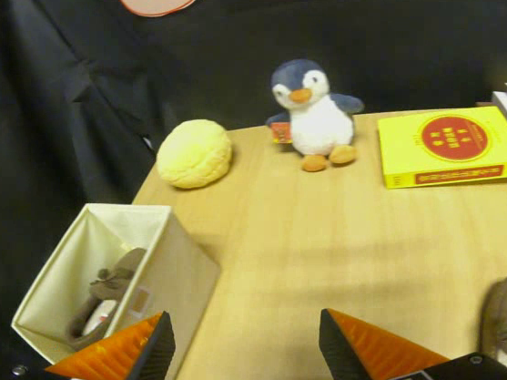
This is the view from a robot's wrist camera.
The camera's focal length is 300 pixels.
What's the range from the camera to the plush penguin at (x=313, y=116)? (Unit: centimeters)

That's 50.6cm.

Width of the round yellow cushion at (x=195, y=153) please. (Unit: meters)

About 0.163m, judging by the image.

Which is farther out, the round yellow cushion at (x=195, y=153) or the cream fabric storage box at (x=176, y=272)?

The round yellow cushion is the farther one.

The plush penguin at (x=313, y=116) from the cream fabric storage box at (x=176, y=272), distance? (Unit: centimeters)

About 37.5cm.

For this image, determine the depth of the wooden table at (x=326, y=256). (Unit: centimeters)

The camera is 42.3cm from the wooden table at (x=326, y=256).

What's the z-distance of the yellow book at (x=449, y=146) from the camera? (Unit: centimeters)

Close to 41.8cm.

